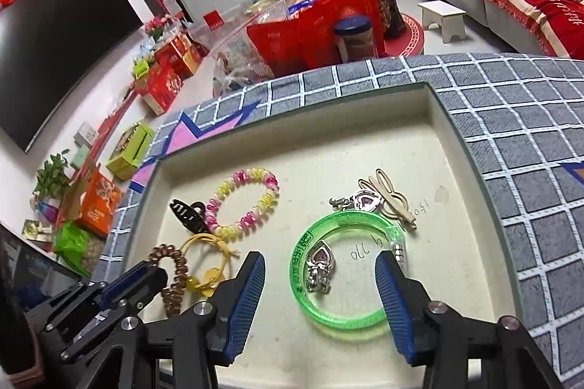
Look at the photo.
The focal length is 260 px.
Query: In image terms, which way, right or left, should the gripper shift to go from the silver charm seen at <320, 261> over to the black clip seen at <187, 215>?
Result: left
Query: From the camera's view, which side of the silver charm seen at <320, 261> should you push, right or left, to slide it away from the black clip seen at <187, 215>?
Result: left
